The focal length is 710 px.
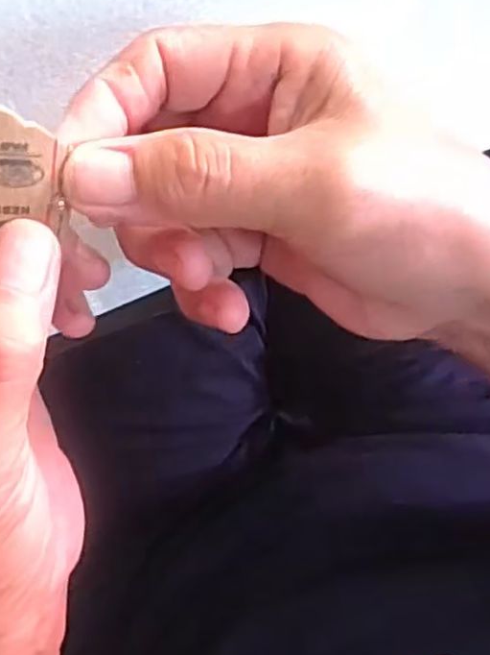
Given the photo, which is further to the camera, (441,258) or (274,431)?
(274,431)

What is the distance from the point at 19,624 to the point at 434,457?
24.6 centimetres

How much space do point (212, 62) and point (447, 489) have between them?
0.259 m

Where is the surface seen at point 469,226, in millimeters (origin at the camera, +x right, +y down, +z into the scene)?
(52, -25, 178)

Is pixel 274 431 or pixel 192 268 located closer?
pixel 192 268

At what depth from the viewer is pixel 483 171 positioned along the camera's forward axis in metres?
0.189

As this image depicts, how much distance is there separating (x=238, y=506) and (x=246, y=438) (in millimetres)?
65

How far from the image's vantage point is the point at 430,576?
31.7 cm

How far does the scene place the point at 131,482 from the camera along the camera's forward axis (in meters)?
0.389

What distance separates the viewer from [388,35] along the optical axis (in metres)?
0.247

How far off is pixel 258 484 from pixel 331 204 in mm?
246

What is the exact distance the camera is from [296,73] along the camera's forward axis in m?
0.180

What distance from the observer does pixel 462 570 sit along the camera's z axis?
32.1cm

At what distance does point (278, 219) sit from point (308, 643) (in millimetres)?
202

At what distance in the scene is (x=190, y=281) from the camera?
185mm

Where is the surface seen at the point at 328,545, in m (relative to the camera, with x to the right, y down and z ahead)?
(0.035, 0.098, 0.343)

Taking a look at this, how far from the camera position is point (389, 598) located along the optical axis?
12.21 inches

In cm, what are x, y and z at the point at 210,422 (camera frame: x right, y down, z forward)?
(-2.2, 5.4, 42.1)

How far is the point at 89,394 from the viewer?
378mm

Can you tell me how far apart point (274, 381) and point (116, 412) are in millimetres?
106
